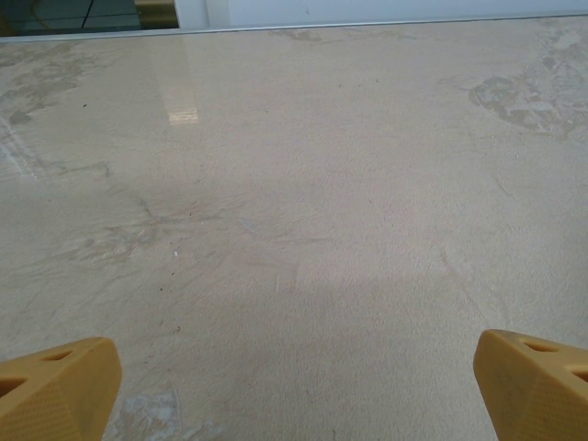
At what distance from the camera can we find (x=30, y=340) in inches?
6.50

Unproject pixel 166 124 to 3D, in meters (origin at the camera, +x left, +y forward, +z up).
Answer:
(0.093, 0.270, 0.071)

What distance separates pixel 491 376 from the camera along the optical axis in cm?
8.7

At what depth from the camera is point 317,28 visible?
377mm

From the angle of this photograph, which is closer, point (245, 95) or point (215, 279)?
point (215, 279)

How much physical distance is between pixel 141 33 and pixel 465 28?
0.34m

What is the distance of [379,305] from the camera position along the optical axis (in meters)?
0.18

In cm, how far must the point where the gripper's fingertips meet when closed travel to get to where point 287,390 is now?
7.1

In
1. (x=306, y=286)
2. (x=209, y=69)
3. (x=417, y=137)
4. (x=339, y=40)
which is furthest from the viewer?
(x=339, y=40)

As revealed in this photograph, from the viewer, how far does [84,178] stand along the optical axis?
0.23m

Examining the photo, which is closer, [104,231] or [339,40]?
[104,231]

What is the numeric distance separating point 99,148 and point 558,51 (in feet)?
1.39

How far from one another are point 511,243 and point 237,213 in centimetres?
15.8

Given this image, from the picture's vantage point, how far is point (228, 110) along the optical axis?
28.1cm

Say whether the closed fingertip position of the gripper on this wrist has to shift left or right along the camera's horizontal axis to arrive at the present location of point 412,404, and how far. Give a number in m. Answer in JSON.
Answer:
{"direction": "right", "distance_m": 0.051}

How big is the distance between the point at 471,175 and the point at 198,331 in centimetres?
19.4

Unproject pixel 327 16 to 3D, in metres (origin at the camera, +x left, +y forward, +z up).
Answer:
(-0.048, 0.460, 0.262)

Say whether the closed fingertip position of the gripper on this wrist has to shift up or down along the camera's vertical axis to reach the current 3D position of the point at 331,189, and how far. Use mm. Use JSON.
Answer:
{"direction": "up", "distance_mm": 52}

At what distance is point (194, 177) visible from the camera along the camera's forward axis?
234mm

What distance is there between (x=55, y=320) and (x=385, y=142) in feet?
0.74

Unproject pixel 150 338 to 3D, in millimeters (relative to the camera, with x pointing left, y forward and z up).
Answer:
(65, 166, -56)

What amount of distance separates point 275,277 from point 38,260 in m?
0.13

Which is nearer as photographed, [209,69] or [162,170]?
[162,170]

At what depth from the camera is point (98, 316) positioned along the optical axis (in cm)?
17.3

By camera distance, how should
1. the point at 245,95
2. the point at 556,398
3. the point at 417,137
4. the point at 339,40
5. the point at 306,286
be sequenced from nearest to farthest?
the point at 556,398 < the point at 306,286 < the point at 417,137 < the point at 245,95 < the point at 339,40

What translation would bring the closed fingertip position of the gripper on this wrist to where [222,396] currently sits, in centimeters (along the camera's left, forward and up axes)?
(2.9, 5.7, -4.1)

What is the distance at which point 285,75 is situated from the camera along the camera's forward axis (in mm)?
314
